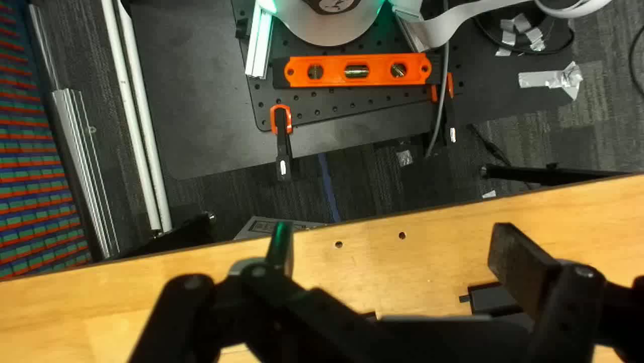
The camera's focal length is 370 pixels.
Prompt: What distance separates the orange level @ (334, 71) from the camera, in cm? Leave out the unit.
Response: 50.8

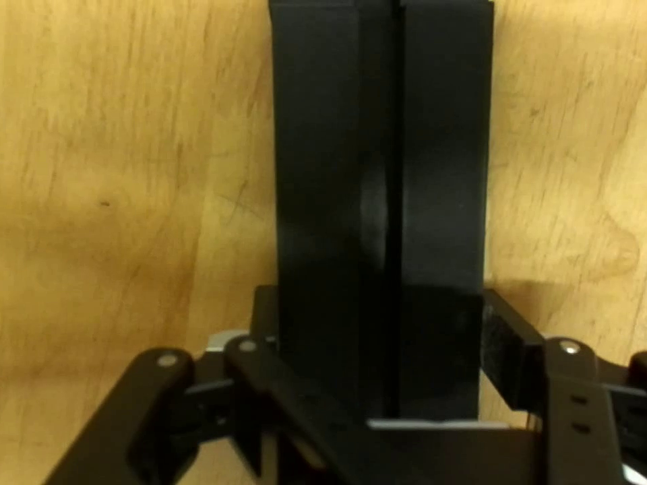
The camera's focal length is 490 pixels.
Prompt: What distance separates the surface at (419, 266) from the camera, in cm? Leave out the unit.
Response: 14.7

